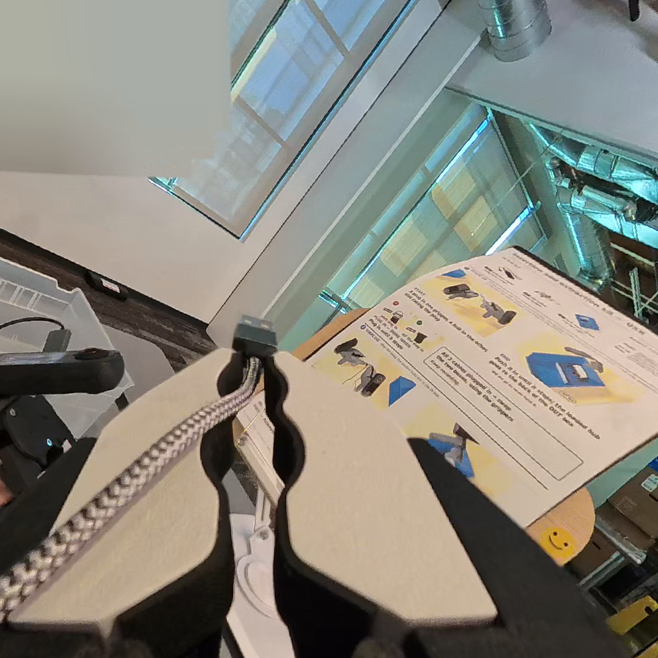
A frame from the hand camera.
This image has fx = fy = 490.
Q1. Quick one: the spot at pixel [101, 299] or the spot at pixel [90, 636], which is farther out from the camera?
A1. the spot at pixel [101, 299]

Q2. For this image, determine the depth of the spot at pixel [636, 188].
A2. 12.3 feet

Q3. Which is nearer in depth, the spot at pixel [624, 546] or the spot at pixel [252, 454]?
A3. the spot at pixel [252, 454]

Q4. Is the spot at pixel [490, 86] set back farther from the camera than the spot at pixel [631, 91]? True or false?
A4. true

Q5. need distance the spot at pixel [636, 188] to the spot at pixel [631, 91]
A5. 3.1 feet

